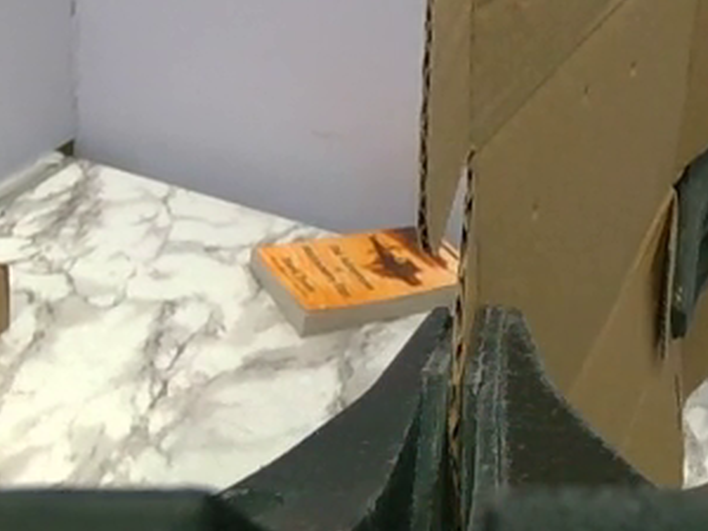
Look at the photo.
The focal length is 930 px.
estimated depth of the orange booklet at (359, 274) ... 79 cm
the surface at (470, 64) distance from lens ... 12 cm
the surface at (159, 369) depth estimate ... 69 cm
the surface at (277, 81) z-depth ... 89 cm
